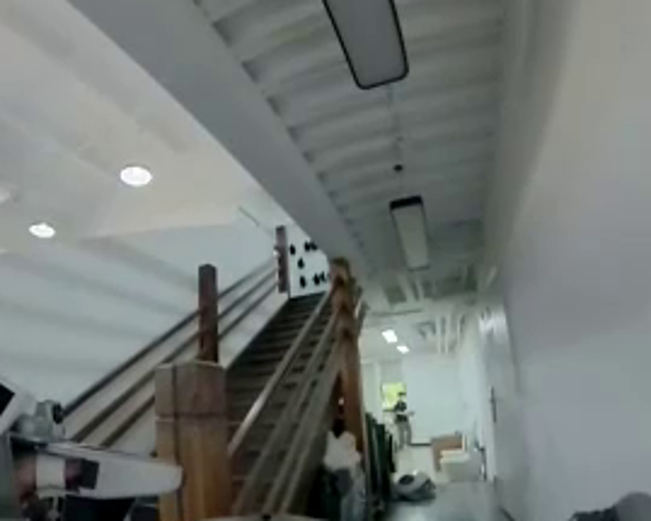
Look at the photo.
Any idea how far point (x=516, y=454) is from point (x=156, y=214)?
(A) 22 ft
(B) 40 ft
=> A
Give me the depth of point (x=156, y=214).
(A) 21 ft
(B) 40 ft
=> A
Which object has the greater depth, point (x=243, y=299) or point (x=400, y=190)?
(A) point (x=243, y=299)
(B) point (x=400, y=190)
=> A
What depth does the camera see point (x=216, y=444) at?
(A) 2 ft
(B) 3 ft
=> B
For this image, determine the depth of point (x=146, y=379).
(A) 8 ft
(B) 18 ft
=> A
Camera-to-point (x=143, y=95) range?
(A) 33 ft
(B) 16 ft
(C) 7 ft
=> B
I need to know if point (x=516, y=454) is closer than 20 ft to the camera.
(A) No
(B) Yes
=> B
